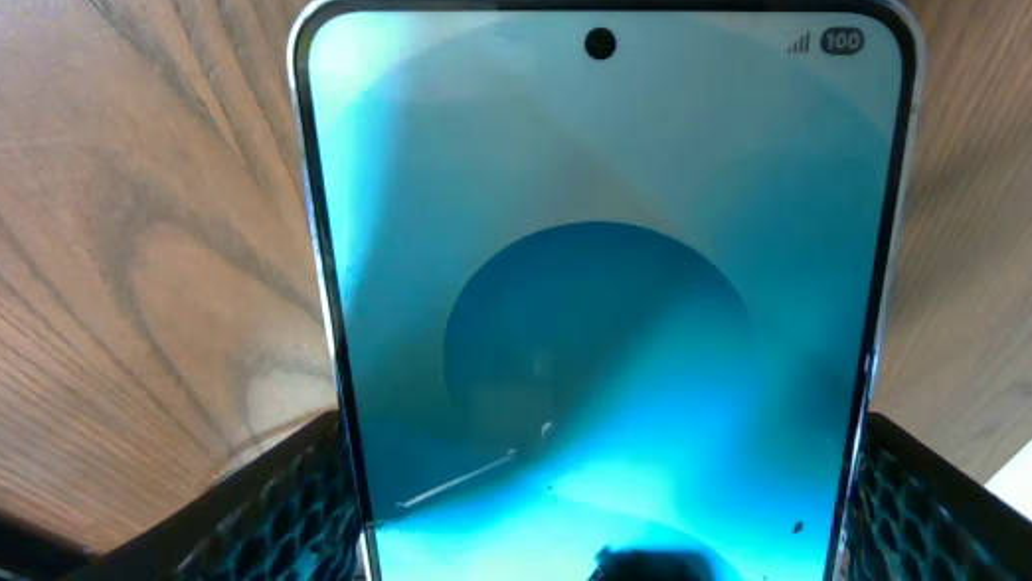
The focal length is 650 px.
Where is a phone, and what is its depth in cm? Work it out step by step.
Pixel: (603, 163)
Edge pixels: (321, 284), (886, 284)
Size in pixels = 886 - 321 = 565 px
True size ≈ 7.0 cm
Depth = focal length × true size / size in pixels = 650 × 7.0 / 565 = 8.1 cm
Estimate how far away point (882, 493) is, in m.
0.088
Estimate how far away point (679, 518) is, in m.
0.091
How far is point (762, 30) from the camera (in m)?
0.068
